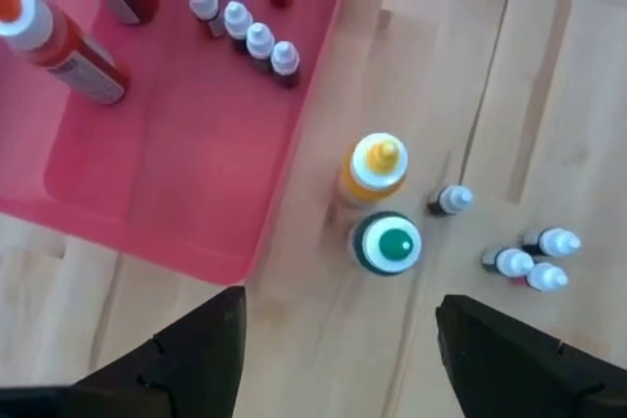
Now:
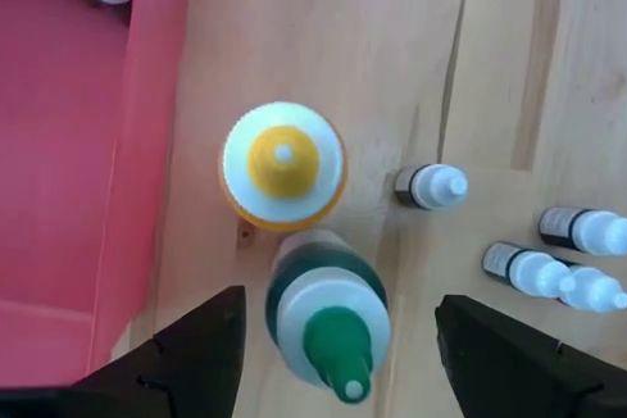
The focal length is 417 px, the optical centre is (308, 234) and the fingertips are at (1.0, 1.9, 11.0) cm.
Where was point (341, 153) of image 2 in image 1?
[407, 160]
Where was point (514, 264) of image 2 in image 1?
[500, 255]
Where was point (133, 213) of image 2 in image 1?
[279, 188]
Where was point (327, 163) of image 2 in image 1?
[402, 160]
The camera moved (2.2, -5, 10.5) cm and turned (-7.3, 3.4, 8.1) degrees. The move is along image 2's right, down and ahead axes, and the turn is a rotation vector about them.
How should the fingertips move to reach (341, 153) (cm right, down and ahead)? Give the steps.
In image 1: (407, 160)
Lens distortion: small
Corrected for the turn = (407, 160) rotated by (7.3, -3.4, -8.1) degrees = (369, 93)
Disparity in y = 93 - 153 = -60 px
Pixels from centre = 93 - 234 = -141 px
Depth = (focal length * move down - pixels from centre * move ahead) / disparity = (417 * (-5) - (-141) * 10.5) / (-60) = (-2085 - (-1480.5)) / (-60) = -604.5 / (-60) = 10.1 cm
Right of the camera = (x - centre x) * depth / focal length = (341 - 308) * 10.1 / 417 = 0.8 cm
Down from the camera = (y - centre y) * depth / focal length = (153 - 234) * 10.1 / 417 = -2.0 cm
From the fingertips = (right, down, depth) - fingertips = (0.8, -2.0, 10.1) - (1.0, 1.9, 11.0) = (-0.2, -3.9, -0.9) cm
If I closed now, would that point be between the fingertips? no
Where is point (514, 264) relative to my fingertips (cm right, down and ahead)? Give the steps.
In image 1: (500, 255)
Lens distortion: small
Corrected for the turn = (500, 255) rotated by (7.3, -3.4, -8.1) degrees = (469, 177)
Disparity in y = 177 - 264 = -87 px
Pixels from centre = 177 - 234 = -57 px
Depth = (focal length * move down - pixels from centre * move ahead) / disparity = (417 * (-5) - (-57) * 10.5) / (-87) = (-2085 - (-598.5)) / (-87) = -1486.5 / (-87) = 17.1 cm
Right of the camera = (x - centre x) * depth / focal length = (514 - 308) * 17.1 / 417 = 8.4 cm
Down from the camera = (y - centre y) * depth / focal length = (264 - 234) * 17.1 / 417 = 1.2 cm
From the fingertips = (right, down, depth) - fingertips = (8.4, 1.2, 17.1) - (1.0, 1.9, 11.0) = (7.4, -0.7, 6.1) cm
If I closed now, would that point be between the fingertips? no
